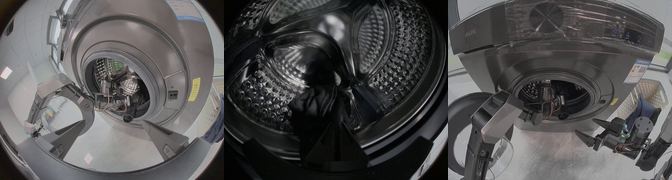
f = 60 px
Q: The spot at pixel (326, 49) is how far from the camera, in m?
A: I'd estimate 0.155 m.
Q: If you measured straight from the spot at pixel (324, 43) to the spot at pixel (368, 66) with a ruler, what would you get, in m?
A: Roughly 0.205 m in a straight line.
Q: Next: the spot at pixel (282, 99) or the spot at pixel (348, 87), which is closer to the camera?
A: The spot at pixel (282, 99) is closer.
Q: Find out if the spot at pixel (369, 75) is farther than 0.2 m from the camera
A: Yep.
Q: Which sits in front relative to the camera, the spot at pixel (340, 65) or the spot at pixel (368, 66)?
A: That's the spot at pixel (340, 65).
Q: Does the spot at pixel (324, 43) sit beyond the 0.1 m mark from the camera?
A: Yep.
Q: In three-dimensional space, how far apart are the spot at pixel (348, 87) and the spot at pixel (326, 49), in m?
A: Estimated: 0.184 m.
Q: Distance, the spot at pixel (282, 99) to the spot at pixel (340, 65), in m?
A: About 0.224 m.
